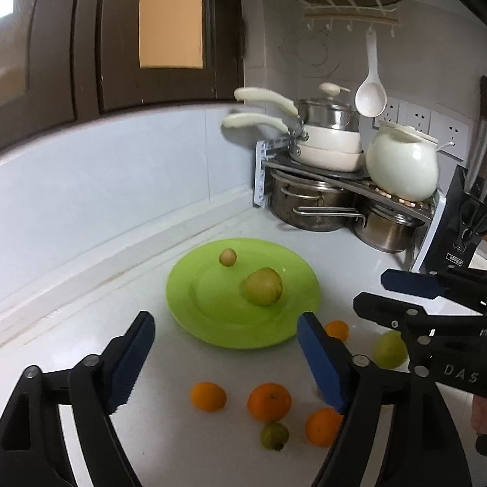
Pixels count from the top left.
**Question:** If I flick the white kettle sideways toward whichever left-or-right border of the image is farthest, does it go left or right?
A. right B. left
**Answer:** B

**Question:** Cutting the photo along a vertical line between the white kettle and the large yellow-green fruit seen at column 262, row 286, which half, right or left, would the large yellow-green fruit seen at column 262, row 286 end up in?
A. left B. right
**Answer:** A

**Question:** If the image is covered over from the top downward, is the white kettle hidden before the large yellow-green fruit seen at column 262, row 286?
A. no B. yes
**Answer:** B

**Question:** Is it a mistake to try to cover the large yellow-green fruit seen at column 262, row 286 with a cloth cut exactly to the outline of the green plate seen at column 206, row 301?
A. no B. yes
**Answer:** A

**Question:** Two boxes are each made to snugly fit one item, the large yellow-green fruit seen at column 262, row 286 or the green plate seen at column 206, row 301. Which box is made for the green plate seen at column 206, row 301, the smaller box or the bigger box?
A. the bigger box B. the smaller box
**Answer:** A

